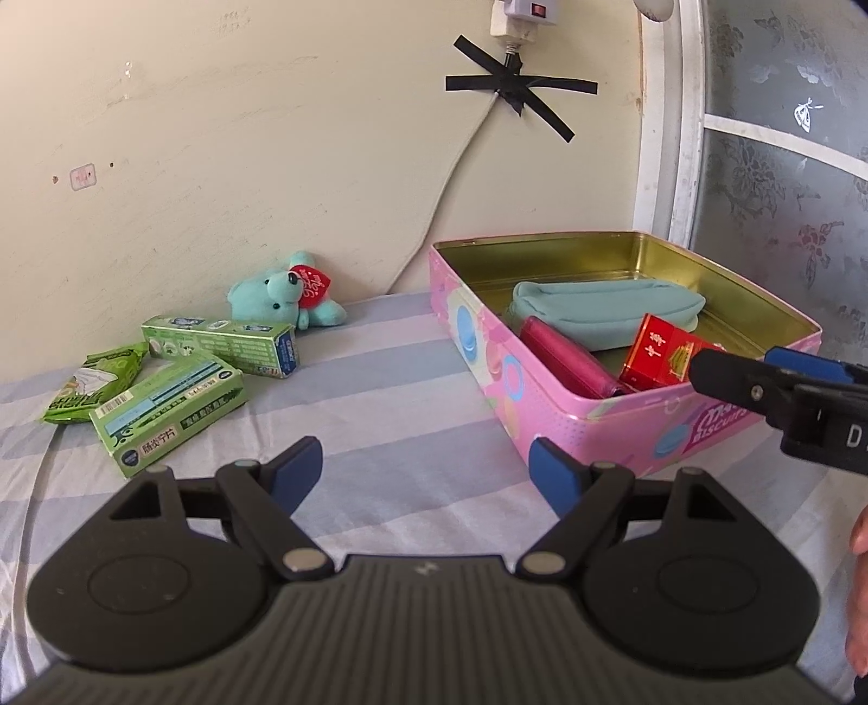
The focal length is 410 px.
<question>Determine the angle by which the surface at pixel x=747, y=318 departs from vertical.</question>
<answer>~2°</answer>
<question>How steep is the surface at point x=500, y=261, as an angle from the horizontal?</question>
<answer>~88°</answer>
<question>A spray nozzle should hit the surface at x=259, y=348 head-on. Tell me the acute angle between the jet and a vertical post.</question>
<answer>~87°</answer>
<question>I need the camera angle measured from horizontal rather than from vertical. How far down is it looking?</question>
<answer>~31°</answer>
